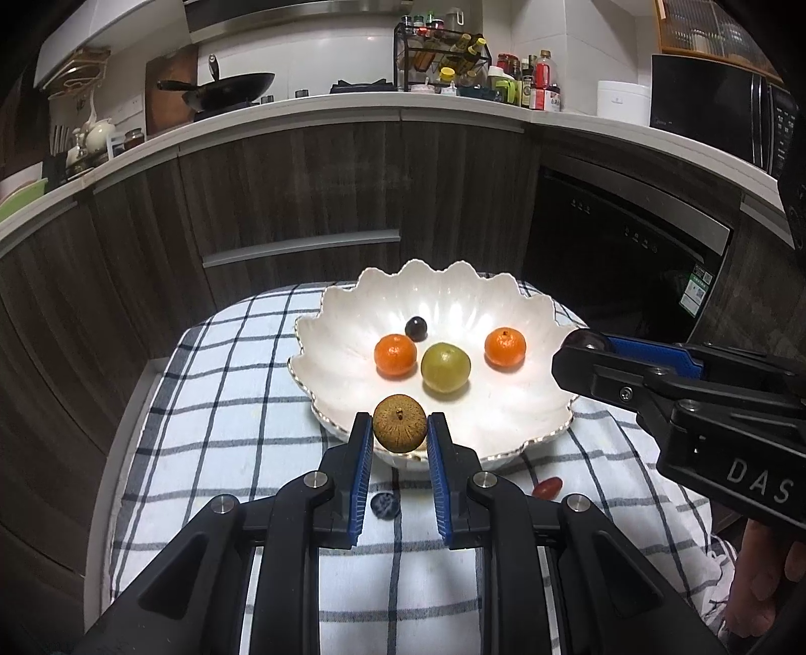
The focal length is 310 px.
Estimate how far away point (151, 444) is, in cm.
23.3
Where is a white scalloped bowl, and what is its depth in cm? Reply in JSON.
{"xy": [513, 417], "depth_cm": 27.2}
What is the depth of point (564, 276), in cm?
73.7
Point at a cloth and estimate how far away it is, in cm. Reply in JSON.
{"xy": [227, 403], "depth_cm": 28.9}
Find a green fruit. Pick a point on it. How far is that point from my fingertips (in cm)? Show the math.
Where the fingertips would meet: pixel (398, 423), depth ≈ 13.1 cm
Green fruit: pixel (445, 366), depth ≈ 27.7 cm
Forward = object depth - fingertip depth = 27.7 - 13.1 = 14.6 cm
Right of the fingertips ≈ 4.1 cm
Down from the fingertips ≈ -1.3 cm
Straight-line distance = sqrt(forward^2 + right^2 + down^2) = sqrt(14.6^2 + 4.1^2 + (-1.3)^2) = 15.2 cm
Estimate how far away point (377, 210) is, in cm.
77.4
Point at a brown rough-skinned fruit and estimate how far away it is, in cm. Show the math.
Position in the image: (400, 423)
Edges: (399, 394), (399, 453)
Size in the image = 453 - 394 = 59 px
True size ≈ 2.2 cm
Distance from the camera = focal length * true size / size in the image = 310 * 2.2 / 59 = 11.6 cm
